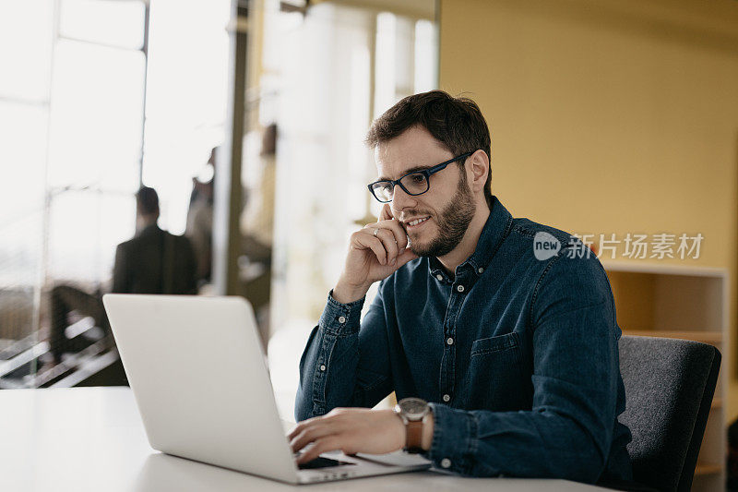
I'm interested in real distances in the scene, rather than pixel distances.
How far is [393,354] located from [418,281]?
171 millimetres

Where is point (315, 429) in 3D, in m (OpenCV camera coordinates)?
(-0.07, 0.23, 0.92)

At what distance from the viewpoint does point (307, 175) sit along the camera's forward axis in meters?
4.18

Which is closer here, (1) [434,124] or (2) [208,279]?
(1) [434,124]

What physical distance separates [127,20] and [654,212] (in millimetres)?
3215

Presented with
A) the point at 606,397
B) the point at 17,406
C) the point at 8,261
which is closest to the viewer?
the point at 606,397

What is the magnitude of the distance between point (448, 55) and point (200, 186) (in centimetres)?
154

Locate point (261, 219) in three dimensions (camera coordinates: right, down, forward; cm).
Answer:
(-61, -15, 415)

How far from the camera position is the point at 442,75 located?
3963 mm

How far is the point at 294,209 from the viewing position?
4.17 m

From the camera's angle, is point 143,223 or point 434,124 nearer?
point 434,124

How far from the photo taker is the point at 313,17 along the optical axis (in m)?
4.26

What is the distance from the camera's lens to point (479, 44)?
4.02 m

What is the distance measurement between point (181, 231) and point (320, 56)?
50.4 inches

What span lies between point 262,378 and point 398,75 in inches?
140

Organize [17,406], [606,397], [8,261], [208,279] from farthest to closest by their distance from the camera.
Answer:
1. [208,279]
2. [8,261]
3. [17,406]
4. [606,397]

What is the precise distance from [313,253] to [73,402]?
258cm

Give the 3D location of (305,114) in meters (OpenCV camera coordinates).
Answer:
(-0.36, -0.76, 4.20)

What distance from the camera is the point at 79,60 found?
143 inches

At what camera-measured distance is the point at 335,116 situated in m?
4.18

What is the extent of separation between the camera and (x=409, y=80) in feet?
13.7

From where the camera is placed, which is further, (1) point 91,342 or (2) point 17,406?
(1) point 91,342

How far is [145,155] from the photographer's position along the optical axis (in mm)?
3836
